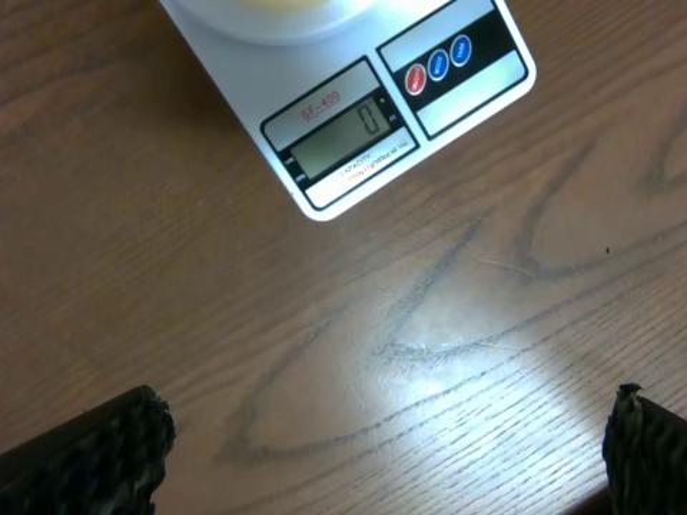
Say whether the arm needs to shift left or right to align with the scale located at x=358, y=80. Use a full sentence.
The lateral correction needed for the scale located at x=358, y=80 is to the left.
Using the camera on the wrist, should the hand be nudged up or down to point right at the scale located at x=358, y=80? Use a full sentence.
To face the scale located at x=358, y=80 head-on, the arm should shift in its camera frame up.
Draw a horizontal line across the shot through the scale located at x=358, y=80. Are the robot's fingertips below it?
Yes.
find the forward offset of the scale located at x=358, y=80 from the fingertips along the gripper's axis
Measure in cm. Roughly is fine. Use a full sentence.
The approach depth from the fingertips to the scale located at x=358, y=80 is about 19cm.
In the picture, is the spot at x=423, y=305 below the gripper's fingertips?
No.
